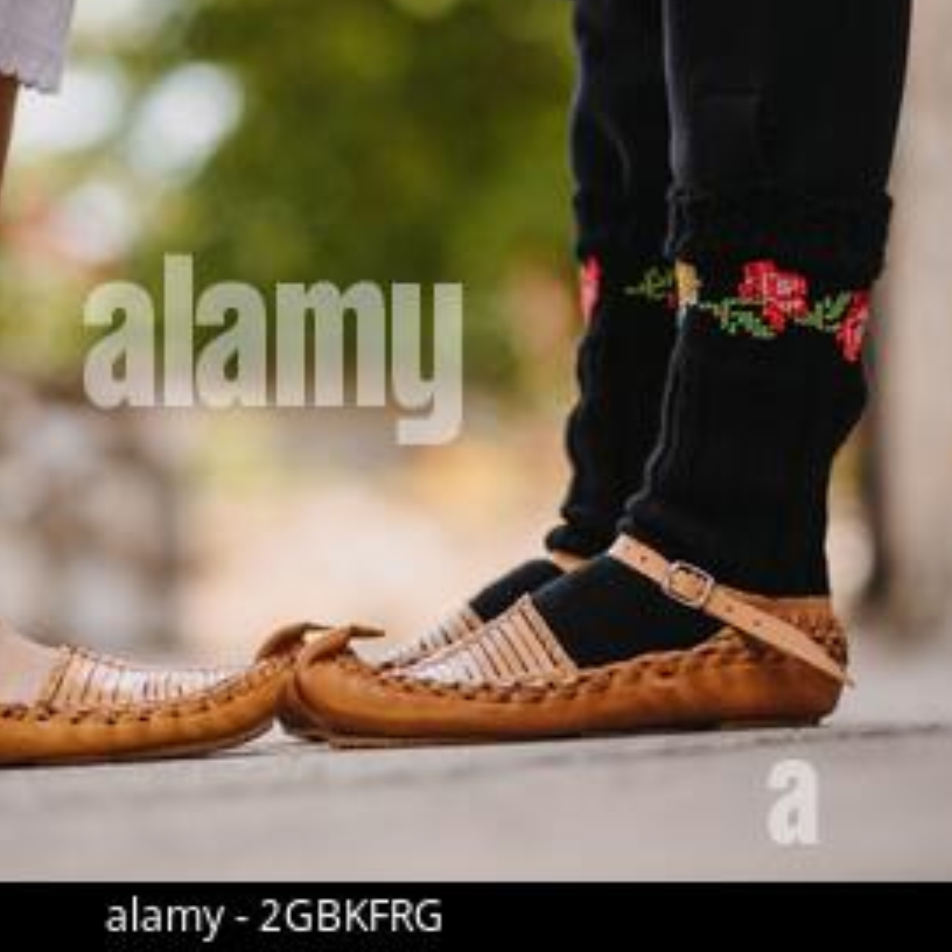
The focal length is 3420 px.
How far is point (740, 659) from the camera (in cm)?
170.7
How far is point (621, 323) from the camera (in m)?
1.876
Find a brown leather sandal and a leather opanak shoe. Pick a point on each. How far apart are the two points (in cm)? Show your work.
Brown leather sandal: at (15, 733), depth ≈ 167.5 cm
Leather opanak shoe: at (586, 698), depth ≈ 169.8 cm
Difference across the image ≈ 28.2 cm
Depth difference = 169.8 − 167.5 = 2.3 cm
Straight-line distance = √(difference across the image² + depth difference²) = √(28.2² + 2.3²) = 28.3 cm
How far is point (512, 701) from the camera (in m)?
1.695
